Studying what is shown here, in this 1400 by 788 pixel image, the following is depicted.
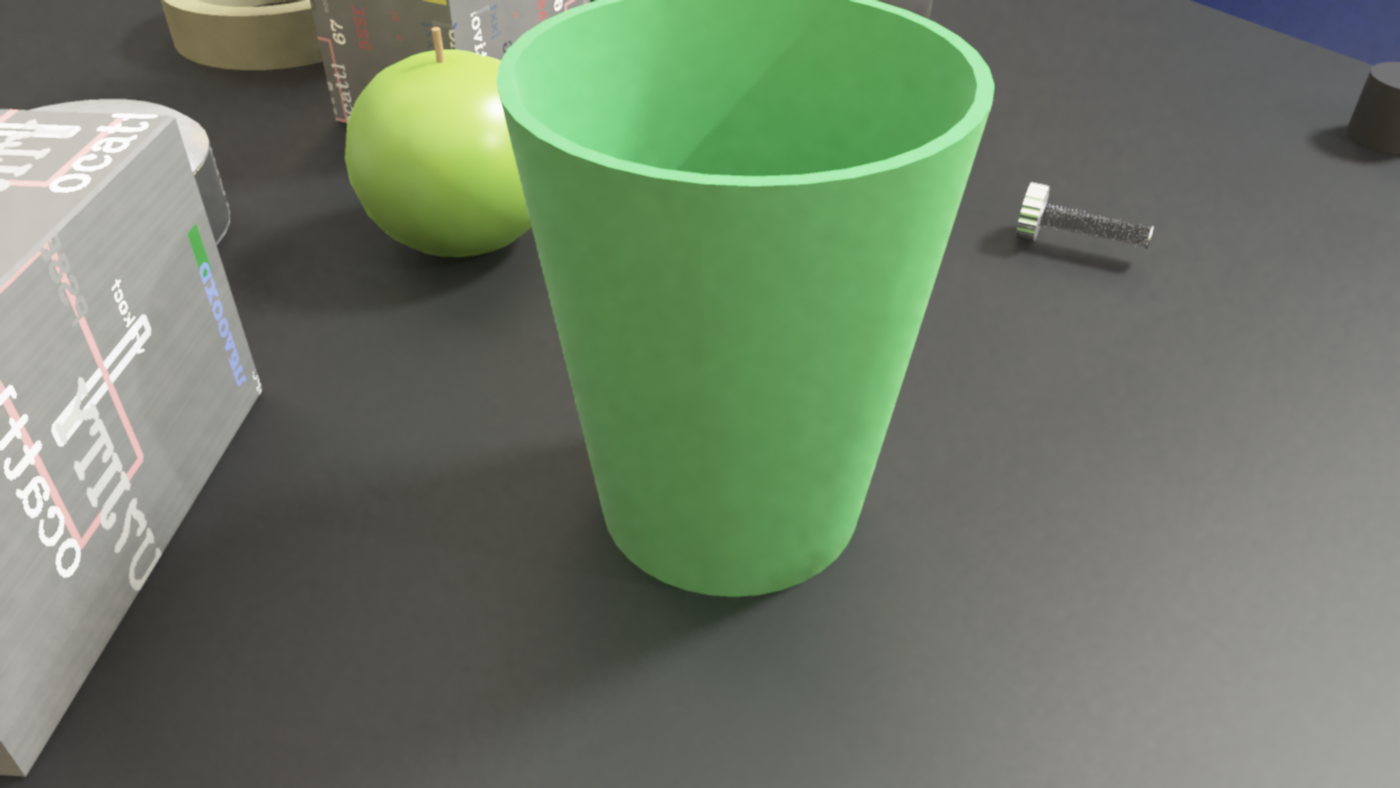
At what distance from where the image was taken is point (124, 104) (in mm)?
372

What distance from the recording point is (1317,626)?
9.67 inches

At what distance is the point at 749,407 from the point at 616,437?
34 millimetres

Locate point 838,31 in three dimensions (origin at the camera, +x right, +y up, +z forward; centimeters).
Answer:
(3.0, 7.9, 23.7)

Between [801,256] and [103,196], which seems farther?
[103,196]

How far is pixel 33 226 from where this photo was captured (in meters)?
0.216

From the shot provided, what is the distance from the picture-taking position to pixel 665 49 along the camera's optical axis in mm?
242

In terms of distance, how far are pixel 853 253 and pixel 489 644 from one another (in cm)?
12.1

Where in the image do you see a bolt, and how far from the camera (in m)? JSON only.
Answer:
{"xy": [1072, 221], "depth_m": 0.363}

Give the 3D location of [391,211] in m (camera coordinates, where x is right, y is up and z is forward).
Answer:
(-0.094, 0.055, 0.332)

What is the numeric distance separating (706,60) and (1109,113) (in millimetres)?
269

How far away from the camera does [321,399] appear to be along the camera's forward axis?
12.04 inches

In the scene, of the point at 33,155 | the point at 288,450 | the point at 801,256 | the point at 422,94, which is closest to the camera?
the point at 801,256

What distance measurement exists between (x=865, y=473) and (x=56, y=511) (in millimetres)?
168

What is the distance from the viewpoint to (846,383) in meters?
0.208

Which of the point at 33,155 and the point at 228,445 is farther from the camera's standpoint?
the point at 228,445

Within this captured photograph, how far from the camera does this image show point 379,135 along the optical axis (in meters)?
0.324

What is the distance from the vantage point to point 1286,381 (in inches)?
12.38
